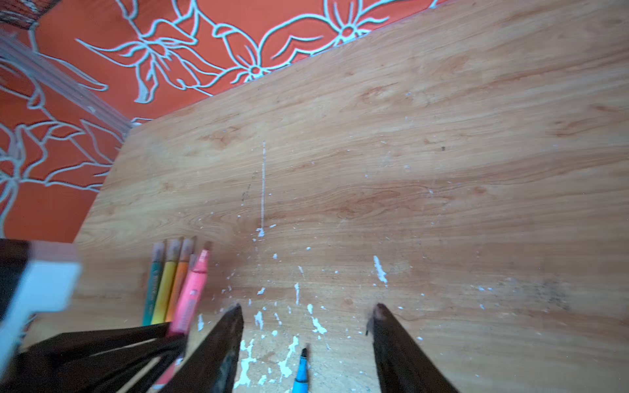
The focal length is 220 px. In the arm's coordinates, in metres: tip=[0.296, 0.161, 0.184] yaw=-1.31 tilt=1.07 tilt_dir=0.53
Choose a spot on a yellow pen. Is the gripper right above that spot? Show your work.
Yellow pen: pixel (173, 244)
Spot straight below the gripper: (375, 323)
Offset right in the image ≈ -0.323 m
Offset up in the image ≈ 0.116 m
Image right, in the arm's axes = (cos(yaw), sin(yaw)) = (cos(-1.31), sin(-1.31)) = (0.258, -0.966)
Image up, in the arm's axes = (-sin(yaw), cos(yaw)) = (0.966, 0.258)
Move = offset right × image right + offset up × image up = -0.323 × (0.258, -0.966) + 0.116 × (0.966, 0.258) = (0.029, 0.342) m
Target = tip + move = (0.296, 0.161) + (0.029, 0.342) = (0.325, 0.503) m
Distance to move = √(0.029² + 0.342²) = 0.343 m
Lined up (within 0.02 m)? 0.343 ≥ 0.02, so no
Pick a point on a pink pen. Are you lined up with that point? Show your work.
Pink pen: pixel (197, 274)
Spot straight below the gripper: (375, 323)
Offset right in the image ≈ -0.128 m
Offset up in the image ≈ 0.035 m
Image right, in the arm's axes = (cos(yaw), sin(yaw)) = (cos(-1.31), sin(-1.31)) = (0.258, -0.966)
Image up, in the arm's axes = (-sin(yaw), cos(yaw)) = (0.966, 0.258)
Move = offset right × image right + offset up × image up = -0.128 × (0.258, -0.966) + 0.035 × (0.966, 0.258) = (0.001, 0.133) m
Target = tip + move = (0.296, 0.161) + (0.001, 0.133) = (0.297, 0.294) m
Distance to move = √(0.001² + 0.133²) = 0.133 m
Lined up (within 0.02 m)? 0.133 ≥ 0.02, so no
